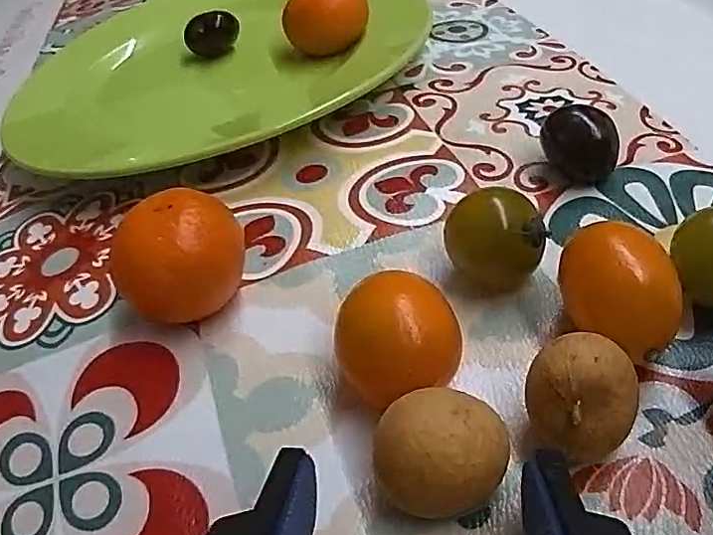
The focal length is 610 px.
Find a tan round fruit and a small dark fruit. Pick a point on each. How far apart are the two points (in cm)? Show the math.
Tan round fruit: at (443, 451), depth ≈ 11.7 cm
Small dark fruit: at (209, 34), depth ≈ 27.1 cm
Difference in the image plane ≈ 19.7 cm
Depth difference = 27.1 − 11.7 = 15.4 cm
Total distance = √(difference in the image plane² + depth difference²) = √(19.7² + 15.4²) = 25.0 cm
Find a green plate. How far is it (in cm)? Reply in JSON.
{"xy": [107, 111], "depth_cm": 25.8}
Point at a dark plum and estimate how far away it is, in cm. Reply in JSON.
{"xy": [580, 143], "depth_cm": 19.2}
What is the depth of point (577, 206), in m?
0.20
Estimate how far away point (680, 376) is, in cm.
15.1
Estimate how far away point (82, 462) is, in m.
0.14
